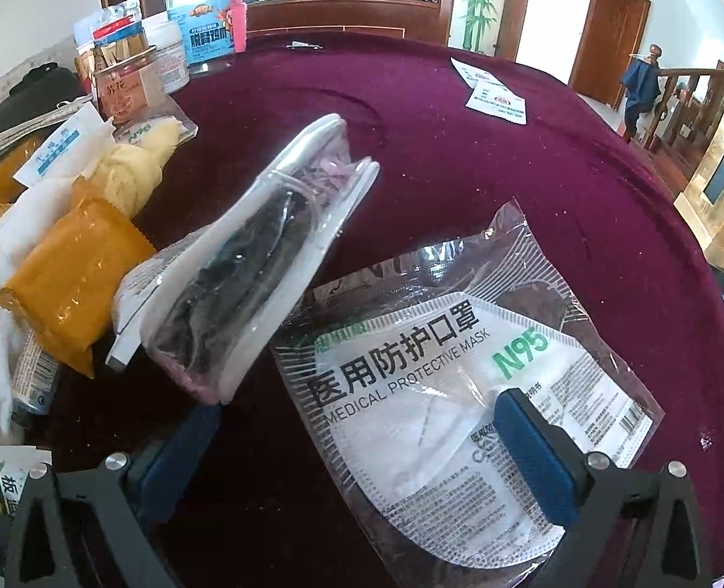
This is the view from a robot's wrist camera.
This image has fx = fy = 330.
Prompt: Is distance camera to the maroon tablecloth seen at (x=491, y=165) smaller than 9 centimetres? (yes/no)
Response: no

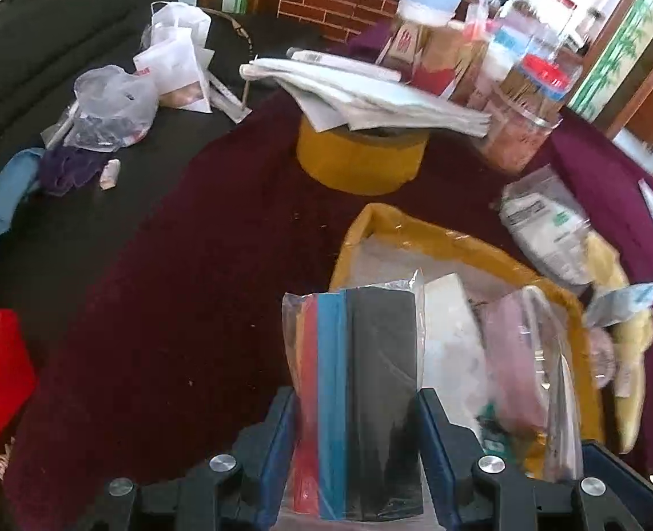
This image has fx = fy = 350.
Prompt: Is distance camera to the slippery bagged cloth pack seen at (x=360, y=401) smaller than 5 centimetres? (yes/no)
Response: no

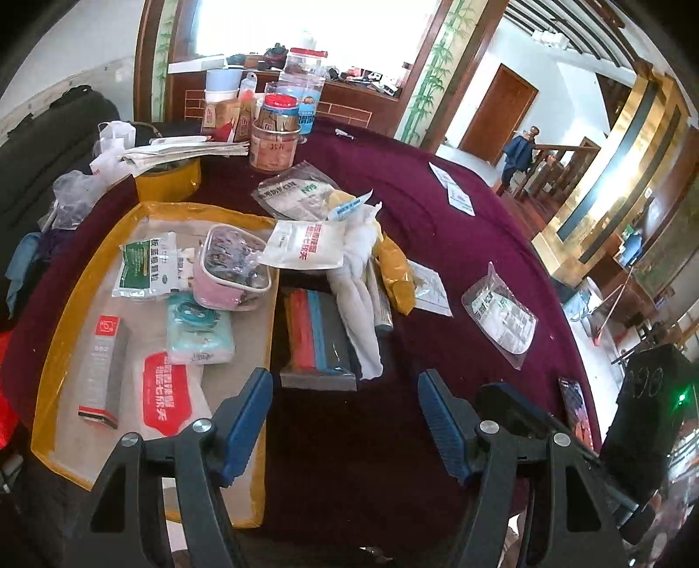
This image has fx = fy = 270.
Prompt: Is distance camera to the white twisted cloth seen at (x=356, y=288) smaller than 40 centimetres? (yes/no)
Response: yes

